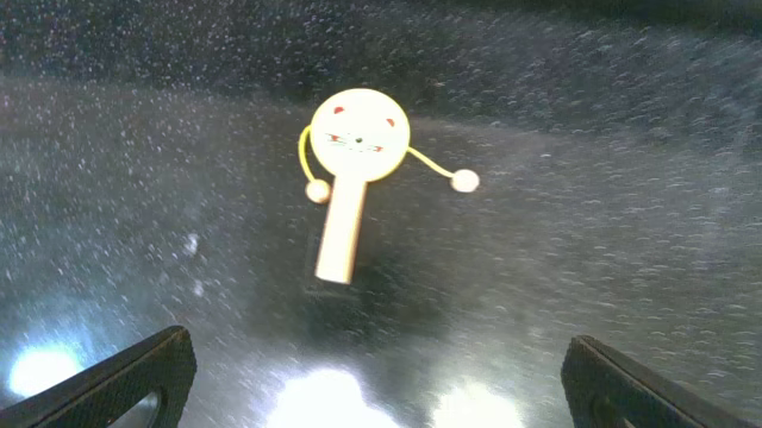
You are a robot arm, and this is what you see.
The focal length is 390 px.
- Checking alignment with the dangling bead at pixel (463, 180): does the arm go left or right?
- Right.
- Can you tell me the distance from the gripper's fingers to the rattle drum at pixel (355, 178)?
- 0.109 m.
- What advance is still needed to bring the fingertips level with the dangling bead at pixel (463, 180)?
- 0.116 m.
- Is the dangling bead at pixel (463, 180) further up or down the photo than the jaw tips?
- Up.
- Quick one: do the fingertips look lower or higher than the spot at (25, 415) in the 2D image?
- Higher.
